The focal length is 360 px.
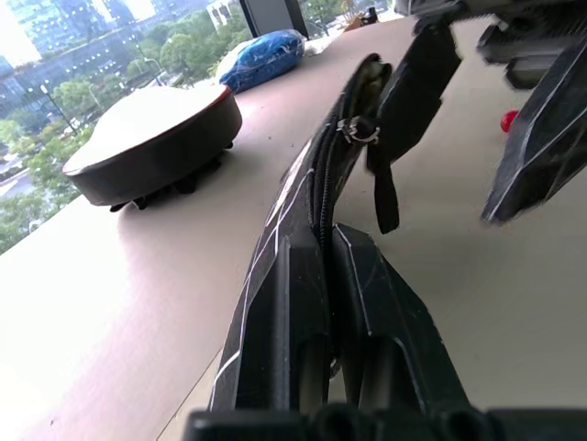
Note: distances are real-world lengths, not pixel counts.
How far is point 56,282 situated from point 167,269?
0.428 feet

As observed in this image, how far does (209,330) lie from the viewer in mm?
221

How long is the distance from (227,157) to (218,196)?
8.4 centimetres

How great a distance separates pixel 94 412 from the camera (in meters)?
0.201

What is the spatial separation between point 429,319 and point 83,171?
35.1 centimetres

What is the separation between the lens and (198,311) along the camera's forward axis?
0.237 meters

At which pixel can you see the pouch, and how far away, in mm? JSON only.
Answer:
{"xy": [316, 175], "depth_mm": 109}

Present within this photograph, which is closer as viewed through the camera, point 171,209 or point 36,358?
point 36,358

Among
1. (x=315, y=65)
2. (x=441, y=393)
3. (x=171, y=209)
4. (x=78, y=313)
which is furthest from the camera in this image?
(x=315, y=65)

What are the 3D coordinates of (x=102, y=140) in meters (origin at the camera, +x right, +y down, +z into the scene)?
(-0.190, -0.080, 0.360)

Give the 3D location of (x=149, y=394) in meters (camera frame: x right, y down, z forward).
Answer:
(-0.079, 0.096, 0.199)

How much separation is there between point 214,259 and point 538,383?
20.8 cm

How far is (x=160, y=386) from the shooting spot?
0.201 metres

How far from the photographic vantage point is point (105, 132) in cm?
36.8

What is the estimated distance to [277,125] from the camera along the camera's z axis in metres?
0.444

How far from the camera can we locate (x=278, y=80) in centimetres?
60.1

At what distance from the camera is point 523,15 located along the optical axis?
0.422 feet

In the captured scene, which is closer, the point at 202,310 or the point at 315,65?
the point at 202,310
